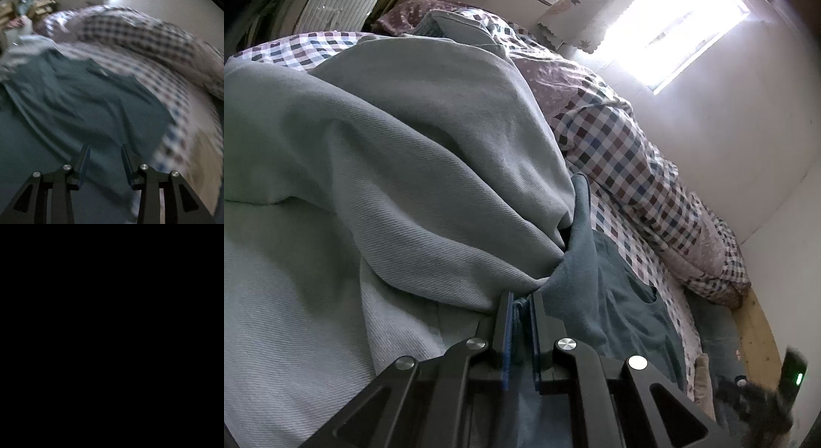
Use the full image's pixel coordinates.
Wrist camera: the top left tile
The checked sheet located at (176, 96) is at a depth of 0.351 m.
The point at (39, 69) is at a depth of 0.265 m.
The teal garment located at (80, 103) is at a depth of 0.251 m.
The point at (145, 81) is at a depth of 0.349 m.
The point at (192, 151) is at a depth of 0.232 m.
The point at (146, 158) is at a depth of 0.211 m.
